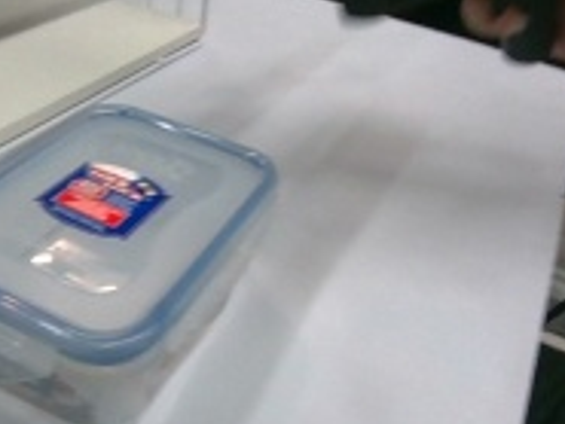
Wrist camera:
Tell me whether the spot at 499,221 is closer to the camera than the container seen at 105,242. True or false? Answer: False
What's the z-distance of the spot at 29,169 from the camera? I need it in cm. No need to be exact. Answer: 23 centimeters
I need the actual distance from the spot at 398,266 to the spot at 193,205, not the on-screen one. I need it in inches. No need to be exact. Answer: 5 inches
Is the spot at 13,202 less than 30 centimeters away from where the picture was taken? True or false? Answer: True
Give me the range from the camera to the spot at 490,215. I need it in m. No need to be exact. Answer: 0.35 meters
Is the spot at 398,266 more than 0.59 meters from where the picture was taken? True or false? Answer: False
